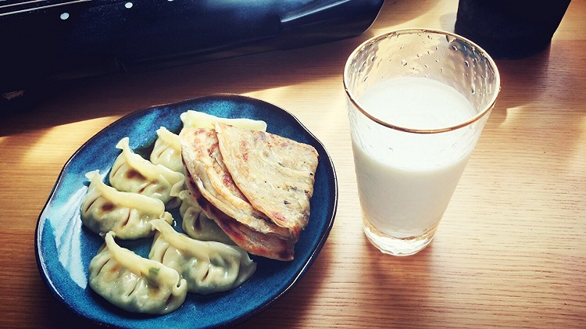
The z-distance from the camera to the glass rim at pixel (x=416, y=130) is 31.7 centimetres.
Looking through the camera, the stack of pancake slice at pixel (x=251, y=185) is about 40.8 centimetres away.
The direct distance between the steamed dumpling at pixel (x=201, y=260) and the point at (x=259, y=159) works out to 7.4 centimetres.
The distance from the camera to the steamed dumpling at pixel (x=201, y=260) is 40.6 centimetres.
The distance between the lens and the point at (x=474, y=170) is 45.8 centimetres.
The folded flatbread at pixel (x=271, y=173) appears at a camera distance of 42.4 centimetres.
